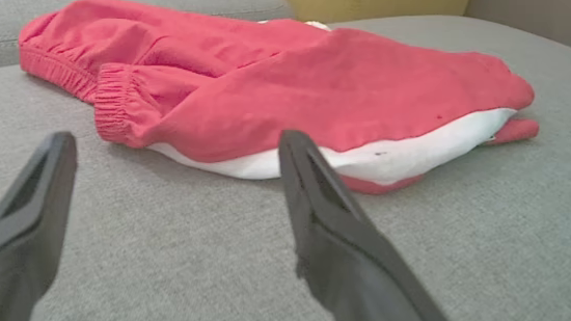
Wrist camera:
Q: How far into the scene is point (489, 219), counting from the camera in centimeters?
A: 27.4
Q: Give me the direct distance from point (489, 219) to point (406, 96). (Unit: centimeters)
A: 8.5
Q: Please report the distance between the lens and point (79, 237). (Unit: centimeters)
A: 19.7
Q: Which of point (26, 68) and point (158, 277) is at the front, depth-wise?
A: point (158, 277)
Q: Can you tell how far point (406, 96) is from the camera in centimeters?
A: 32.0
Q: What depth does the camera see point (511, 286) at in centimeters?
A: 24.0
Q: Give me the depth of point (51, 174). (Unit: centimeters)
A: 8.2
